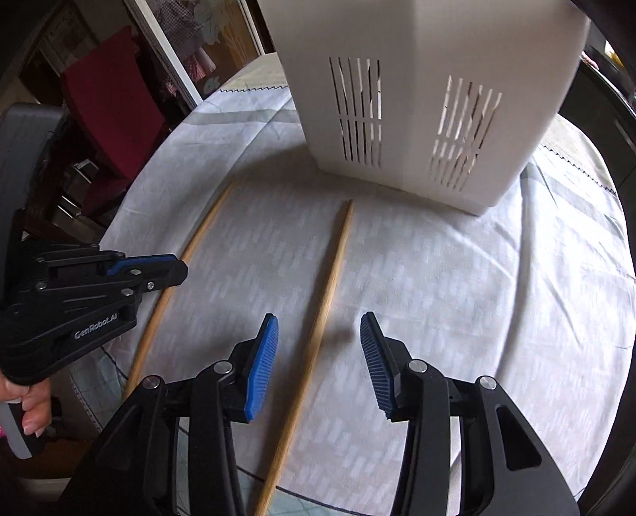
Can you see the white slotted utensil holder? Answer yes or no. yes
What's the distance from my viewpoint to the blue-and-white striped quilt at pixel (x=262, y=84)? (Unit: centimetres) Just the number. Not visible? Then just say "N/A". N/A
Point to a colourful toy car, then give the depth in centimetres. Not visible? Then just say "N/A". N/A
